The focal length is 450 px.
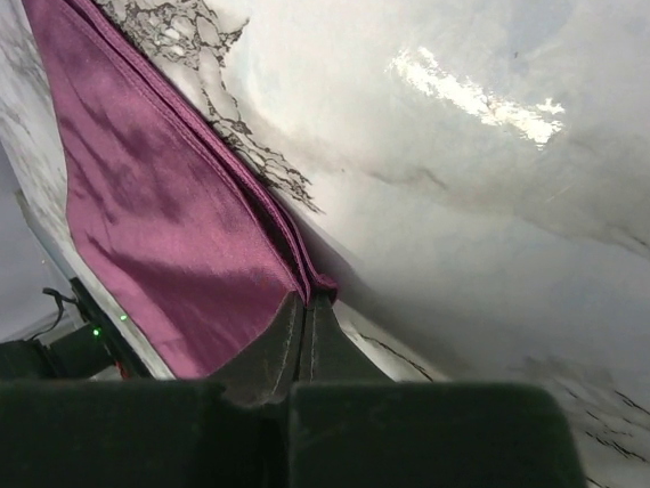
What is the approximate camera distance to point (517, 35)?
0.252 ft

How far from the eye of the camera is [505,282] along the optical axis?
101mm

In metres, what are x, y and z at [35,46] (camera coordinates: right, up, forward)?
(-0.183, 0.125, 0.281)

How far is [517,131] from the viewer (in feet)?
0.276

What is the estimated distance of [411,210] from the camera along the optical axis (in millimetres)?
112

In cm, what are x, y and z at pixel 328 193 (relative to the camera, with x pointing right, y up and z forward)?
(0.1, 1.5, 13.3)

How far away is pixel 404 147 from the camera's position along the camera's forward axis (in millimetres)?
105

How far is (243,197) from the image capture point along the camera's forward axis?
0.536 ft

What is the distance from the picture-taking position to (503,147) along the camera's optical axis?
0.287 ft

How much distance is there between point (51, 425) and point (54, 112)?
1.151 ft

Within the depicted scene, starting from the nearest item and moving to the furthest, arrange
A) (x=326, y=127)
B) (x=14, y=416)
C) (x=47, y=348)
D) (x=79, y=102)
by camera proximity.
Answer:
(x=14, y=416) → (x=326, y=127) → (x=79, y=102) → (x=47, y=348)

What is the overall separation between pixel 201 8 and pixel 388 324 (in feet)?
0.377

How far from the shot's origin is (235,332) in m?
0.237

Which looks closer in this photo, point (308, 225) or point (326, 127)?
point (326, 127)

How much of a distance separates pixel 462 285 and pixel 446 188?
2.6cm

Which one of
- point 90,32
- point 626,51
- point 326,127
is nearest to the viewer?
point 626,51

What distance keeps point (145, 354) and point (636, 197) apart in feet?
1.600

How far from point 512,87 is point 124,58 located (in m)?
0.166

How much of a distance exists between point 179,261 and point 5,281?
68.7 cm

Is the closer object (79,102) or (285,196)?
(285,196)

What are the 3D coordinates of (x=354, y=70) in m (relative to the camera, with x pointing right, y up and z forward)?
(0.007, 0.041, 0.106)

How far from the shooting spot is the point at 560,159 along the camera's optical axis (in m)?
0.081

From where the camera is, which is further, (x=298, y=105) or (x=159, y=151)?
(x=159, y=151)
